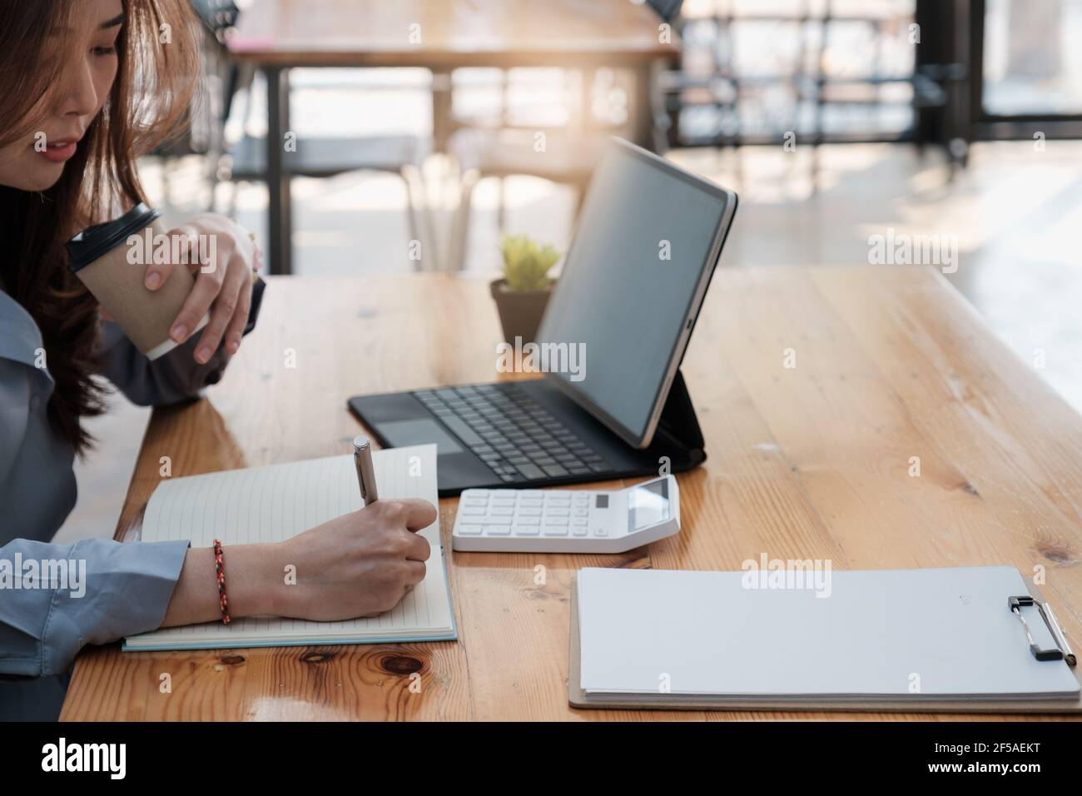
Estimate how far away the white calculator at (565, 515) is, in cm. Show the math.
Edges: (452, 530), (680, 512)
Physical size ≈ 18.4 cm
Size in the image = √((680 − 452)² + (530 − 512)²) = 229 px
Focal length ≈ 1240 px
Depth = focal length × physical size / size in the image = 1240 × 18.4 / 229 = 99.6 cm
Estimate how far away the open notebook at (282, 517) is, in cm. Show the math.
Edges: (122, 644), (457, 630)
Physical size ≈ 27.2 cm
Size in the image = √((457 − 122)² + (644 − 630)²) = 335 px
Depth = focal length × physical size / size in the image = 1240 × 27.2 / 335 = 100.7 cm
